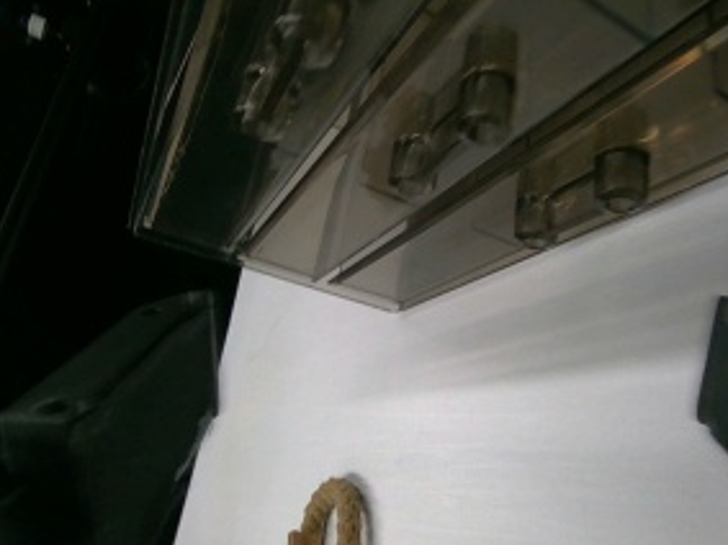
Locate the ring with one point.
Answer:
(330,536)

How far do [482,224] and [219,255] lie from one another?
9.8 centimetres

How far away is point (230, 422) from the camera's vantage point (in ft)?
1.55

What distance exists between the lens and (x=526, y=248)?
15.6 centimetres

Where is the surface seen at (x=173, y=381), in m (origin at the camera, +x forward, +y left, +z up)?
(0.081, 0.027, -0.016)

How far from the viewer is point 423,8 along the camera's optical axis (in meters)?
0.09

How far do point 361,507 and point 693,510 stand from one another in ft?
0.43

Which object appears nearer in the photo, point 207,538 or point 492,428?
point 492,428

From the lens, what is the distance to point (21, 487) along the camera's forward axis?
6.2cm

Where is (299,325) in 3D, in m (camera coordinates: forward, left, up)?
(0.363, 0.041, -0.034)

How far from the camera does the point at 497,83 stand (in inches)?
3.80

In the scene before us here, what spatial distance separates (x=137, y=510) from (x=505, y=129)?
8.3 centimetres

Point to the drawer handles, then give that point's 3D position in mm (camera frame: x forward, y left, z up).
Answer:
(577, 183), at (122, -48, 20)

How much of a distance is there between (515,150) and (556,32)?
0.03 m

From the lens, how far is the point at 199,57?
10.7 centimetres

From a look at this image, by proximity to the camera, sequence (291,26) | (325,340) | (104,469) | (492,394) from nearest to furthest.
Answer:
(104,469) → (291,26) → (492,394) → (325,340)

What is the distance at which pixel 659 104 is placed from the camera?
3.78 inches

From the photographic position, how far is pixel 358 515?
202 millimetres

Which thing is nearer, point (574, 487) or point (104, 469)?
point (104, 469)
